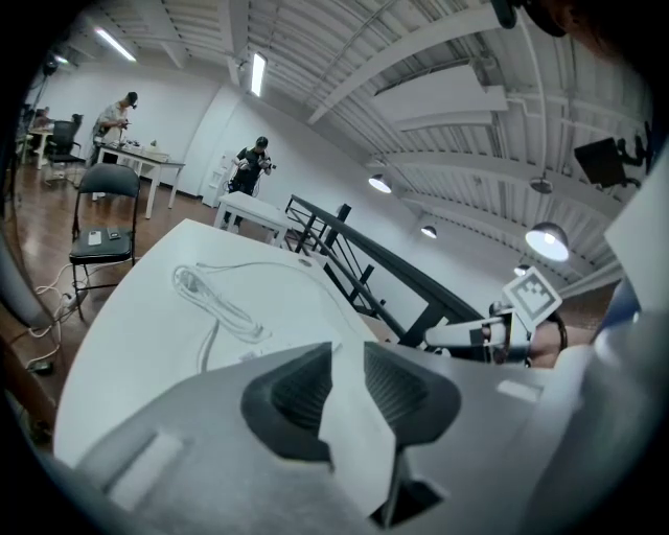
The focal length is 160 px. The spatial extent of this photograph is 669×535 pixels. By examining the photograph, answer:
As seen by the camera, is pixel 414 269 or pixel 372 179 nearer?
pixel 414 269

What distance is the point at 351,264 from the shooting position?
13.288 ft

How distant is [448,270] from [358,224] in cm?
295.9

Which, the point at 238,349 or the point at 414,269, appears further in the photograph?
the point at 414,269

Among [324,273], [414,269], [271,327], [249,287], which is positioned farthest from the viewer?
[324,273]

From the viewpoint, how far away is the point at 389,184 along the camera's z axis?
267.6 cm

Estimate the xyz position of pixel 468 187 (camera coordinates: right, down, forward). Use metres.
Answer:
(2.584, -1.540, 2.415)

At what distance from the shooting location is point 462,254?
12.575 ft

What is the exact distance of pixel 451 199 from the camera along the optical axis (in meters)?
3.330

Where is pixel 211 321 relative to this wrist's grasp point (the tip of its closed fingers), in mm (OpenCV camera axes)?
(-225, 43, 107)

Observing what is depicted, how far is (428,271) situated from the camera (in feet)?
14.659

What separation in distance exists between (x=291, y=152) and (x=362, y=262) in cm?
311.3

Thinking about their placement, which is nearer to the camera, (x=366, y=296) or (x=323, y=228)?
(x=366, y=296)

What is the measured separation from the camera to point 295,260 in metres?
0.654

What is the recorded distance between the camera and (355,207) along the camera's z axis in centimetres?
400.4

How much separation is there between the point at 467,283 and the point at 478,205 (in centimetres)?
207.7

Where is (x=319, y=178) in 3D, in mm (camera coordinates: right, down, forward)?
(-449, -2006, 3353)

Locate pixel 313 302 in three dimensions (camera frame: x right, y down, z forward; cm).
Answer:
(-7.5, 11.0, 44.9)

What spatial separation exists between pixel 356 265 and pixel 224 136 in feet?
13.545

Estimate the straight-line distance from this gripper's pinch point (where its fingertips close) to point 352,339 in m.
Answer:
0.312

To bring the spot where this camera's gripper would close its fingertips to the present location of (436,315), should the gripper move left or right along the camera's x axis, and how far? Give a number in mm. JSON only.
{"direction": "right", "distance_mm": 310}

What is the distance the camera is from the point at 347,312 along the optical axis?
0.490 m

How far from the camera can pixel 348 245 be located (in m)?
3.667

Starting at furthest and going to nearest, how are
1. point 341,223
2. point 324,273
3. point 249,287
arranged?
point 341,223 > point 324,273 > point 249,287

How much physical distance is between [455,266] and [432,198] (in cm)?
205.3

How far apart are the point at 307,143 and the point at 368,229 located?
2.708 meters

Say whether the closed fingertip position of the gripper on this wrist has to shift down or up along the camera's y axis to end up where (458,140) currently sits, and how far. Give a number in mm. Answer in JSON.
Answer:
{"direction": "up", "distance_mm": 1831}
